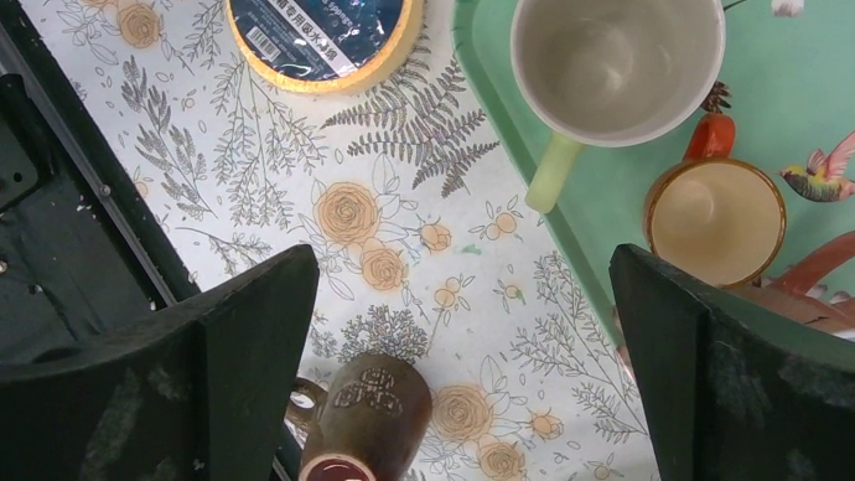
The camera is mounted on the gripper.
Question: Would cropping away the left half of the photo leave the mug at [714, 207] in it?
[A] yes [B] no
Answer: [A]

Question: To open up the sideways distance to the mug, should the arm shift left or right as seen by the wrist camera?
[A] left [B] right
Answer: [A]

Question: After spinning the image half a turn, is the tray at [841, 66] on the right-hand side?
[A] no [B] yes
Answer: [A]

Question: If someone looks at this photo as it is, which side, left or right, should they search for the tray at [841, 66]?
[A] right [B] left
Answer: [A]

